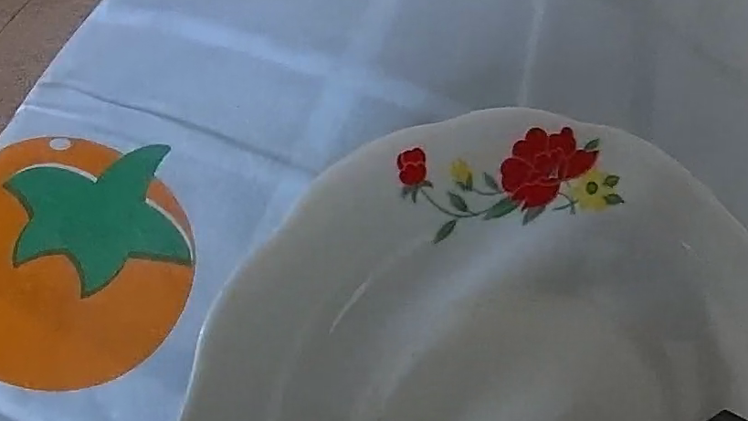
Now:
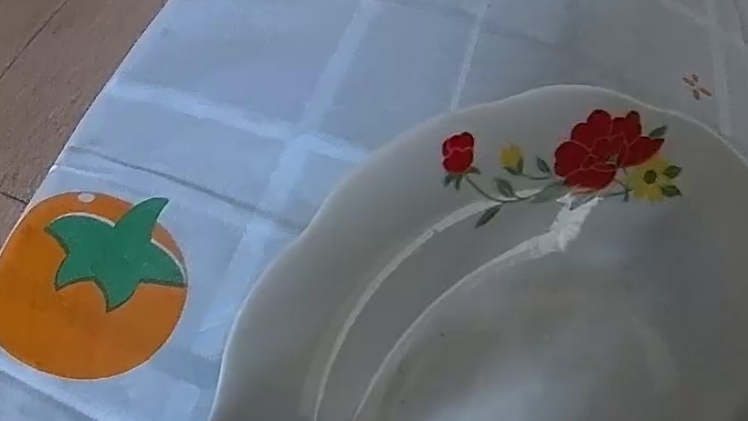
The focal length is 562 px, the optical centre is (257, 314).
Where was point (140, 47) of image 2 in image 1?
out of view
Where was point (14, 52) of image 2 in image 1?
out of view
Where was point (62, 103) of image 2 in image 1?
hidden
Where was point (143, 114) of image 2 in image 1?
[139, 43]
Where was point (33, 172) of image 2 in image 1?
hidden
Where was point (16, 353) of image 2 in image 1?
out of view
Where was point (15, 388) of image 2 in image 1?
out of view
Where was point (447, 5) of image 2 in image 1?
out of view
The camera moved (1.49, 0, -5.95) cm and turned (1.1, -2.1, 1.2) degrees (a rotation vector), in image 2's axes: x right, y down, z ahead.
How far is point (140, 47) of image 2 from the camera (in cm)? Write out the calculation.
In image 1: out of view, so can't triangulate
Depth by eye ≈ 25.4 cm
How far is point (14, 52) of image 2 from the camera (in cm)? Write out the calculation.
In image 1: out of view, so can't triangulate
Depth by eye ≈ 141.7 cm
